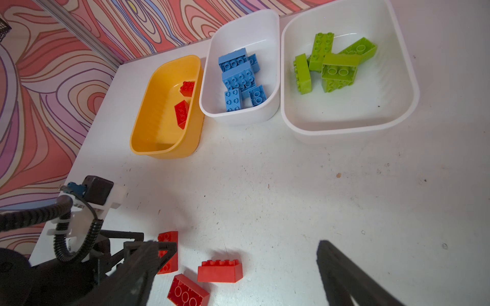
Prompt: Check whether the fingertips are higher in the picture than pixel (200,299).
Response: yes

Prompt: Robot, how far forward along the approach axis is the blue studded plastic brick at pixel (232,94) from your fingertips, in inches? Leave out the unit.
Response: 12

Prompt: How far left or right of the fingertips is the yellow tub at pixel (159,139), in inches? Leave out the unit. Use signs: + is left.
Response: 8

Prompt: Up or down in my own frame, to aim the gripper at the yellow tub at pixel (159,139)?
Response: down

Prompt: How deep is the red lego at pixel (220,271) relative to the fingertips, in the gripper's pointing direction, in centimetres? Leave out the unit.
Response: 9

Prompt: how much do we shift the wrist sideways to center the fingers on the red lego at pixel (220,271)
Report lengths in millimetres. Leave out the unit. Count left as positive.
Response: 20

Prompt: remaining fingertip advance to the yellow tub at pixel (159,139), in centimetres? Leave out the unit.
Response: 36

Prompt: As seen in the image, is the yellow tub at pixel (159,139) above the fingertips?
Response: yes

